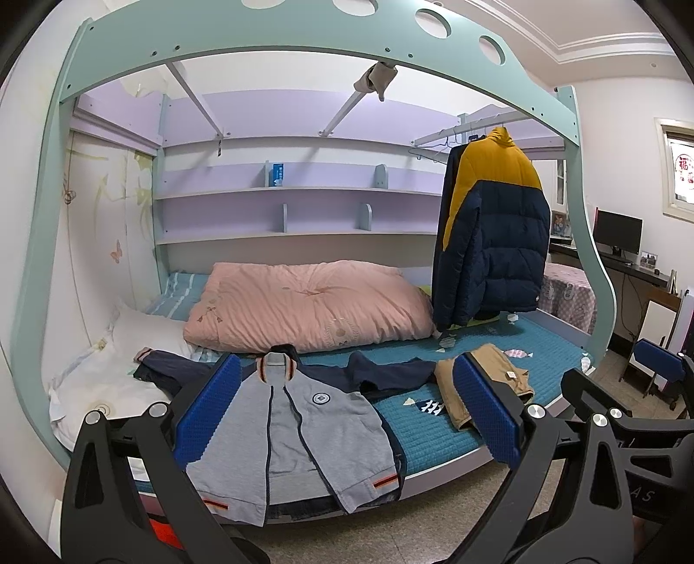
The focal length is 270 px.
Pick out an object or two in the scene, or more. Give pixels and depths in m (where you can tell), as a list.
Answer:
- pink quilt (307, 303): 0.983 m
- monitor (618, 232)
- teal bed cover (542, 347): 0.921 m

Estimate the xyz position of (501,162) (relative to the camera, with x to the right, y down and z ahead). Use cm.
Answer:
(58.8, -45.4, 82.3)

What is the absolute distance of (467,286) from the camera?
87.7 cm

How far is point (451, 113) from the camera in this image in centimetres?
150.0

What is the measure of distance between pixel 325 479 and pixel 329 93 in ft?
5.570

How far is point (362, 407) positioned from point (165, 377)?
58.2cm

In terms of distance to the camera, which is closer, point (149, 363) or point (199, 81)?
point (149, 363)

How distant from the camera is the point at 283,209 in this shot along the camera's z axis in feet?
4.213

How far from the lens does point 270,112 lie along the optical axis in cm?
120.0

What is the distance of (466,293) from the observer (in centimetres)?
88.7

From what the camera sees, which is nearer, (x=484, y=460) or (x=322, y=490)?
(x=322, y=490)

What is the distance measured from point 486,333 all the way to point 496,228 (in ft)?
1.631

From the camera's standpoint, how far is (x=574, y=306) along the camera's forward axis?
960mm

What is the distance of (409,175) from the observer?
155.2 cm

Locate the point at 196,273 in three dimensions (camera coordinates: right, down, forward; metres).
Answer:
(-0.861, -0.039, 1.340)

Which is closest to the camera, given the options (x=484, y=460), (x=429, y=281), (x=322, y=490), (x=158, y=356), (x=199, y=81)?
(x=322, y=490)

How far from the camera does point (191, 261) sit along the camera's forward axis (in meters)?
1.327

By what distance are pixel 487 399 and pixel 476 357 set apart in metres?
0.754
